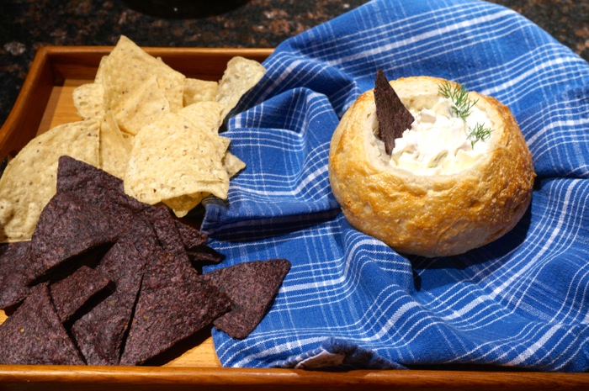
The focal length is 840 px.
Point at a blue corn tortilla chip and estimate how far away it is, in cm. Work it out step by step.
Location: (120, 301)
Opposite edges: (90, 363), (144, 224)
Span in pixels = √((144 - 90)² + (363 - 224)²) = 149 px
Actual span ≈ 8.5 cm
Depth = focal length × actual span / span in pixels = 840 × 8.5 / 149 = 47.9 cm
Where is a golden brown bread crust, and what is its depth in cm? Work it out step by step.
Location: (430, 196)
Opposite edges: (329, 171), (531, 194)
Span in pixels = √((531 - 329)² + (194 - 171)²) = 203 px
Actual span ≈ 11.7 cm
Depth = focal length × actual span / span in pixels = 840 × 11.7 / 203 = 48.4 cm
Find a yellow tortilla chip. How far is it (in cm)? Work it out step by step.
Location: (175, 161)
Opposite edges: (127, 166), (224, 155)
Span in pixels = √((224 - 127)² + (166 - 155)²) = 98 px
Actual span ≈ 6.1 cm
Depth = focal length × actual span / span in pixels = 840 × 6.1 / 98 = 52.3 cm
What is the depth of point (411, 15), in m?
0.591
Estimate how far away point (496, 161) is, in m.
0.477
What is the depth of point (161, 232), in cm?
50.0
